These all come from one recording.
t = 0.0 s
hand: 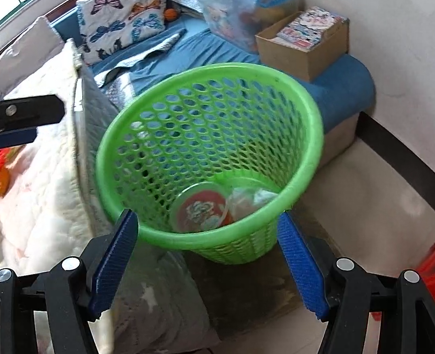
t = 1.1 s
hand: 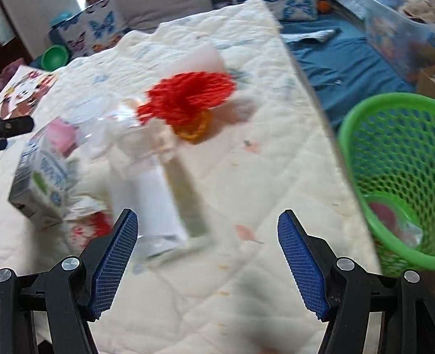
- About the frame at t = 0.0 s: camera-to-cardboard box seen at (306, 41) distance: 25.8 inches
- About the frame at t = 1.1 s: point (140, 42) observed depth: 21.9 inches
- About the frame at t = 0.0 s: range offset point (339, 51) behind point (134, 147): 13.0 inches
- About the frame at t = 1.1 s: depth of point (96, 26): 54.1 inches
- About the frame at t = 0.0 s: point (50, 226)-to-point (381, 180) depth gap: 23.6 inches
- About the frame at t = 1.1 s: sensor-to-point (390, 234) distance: 7.7 inches
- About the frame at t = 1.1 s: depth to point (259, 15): 18.1 inches
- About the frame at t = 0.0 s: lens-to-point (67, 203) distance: 8.8 inches
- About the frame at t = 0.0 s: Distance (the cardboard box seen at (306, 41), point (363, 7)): 9.0 inches
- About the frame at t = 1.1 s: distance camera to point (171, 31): 20.8 inches
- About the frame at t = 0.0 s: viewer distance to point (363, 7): 21.0 inches
